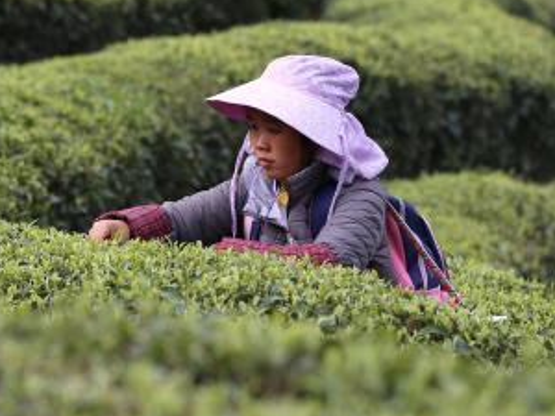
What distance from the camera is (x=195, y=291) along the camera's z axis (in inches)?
196

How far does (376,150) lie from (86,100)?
405cm

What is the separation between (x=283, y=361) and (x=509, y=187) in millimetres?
8591

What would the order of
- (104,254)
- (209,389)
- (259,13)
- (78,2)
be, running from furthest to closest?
(259,13)
(78,2)
(104,254)
(209,389)

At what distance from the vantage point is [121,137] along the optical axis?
8.99 m

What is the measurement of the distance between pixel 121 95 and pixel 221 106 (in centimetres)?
403

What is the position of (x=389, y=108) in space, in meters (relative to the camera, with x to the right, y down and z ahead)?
(1.13, -1.01, 12.51)

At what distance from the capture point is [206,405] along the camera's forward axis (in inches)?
106

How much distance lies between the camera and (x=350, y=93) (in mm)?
5648

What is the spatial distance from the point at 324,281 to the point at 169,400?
8.06ft

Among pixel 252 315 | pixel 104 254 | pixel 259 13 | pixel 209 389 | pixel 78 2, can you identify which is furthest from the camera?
pixel 259 13

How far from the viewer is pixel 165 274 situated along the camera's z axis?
5.13 m

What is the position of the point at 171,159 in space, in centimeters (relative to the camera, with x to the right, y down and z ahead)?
(-84, -38, 972)

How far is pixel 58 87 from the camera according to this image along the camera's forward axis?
29.9 ft

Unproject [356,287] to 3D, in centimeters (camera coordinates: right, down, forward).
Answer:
(32, 33, 516)

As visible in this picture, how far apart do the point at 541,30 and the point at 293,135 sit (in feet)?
39.2

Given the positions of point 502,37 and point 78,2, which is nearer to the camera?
point 78,2

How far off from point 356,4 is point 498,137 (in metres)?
3.68

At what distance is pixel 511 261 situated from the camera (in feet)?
32.8

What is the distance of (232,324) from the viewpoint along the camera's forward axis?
11.4ft

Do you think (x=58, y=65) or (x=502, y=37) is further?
(x=502, y=37)

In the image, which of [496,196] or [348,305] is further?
[496,196]

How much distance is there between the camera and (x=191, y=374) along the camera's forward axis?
3.04 m
